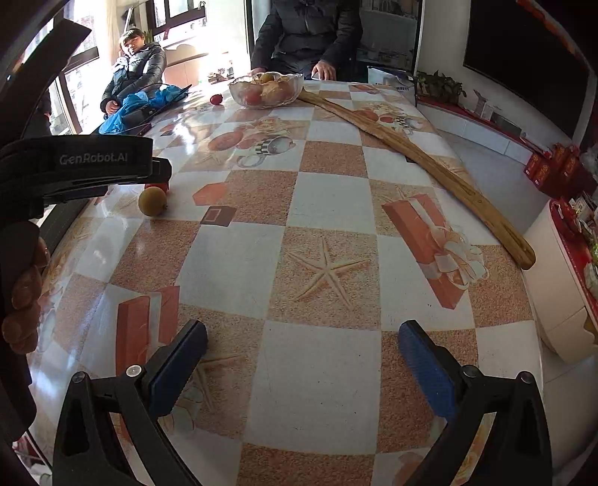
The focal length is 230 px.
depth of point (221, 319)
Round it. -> 12 centimeters
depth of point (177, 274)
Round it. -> 13 centimeters
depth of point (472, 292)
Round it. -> 12 centimeters
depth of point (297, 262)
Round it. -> 14 centimeters
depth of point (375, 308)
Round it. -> 12 centimeters
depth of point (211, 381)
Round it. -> 10 centimeters
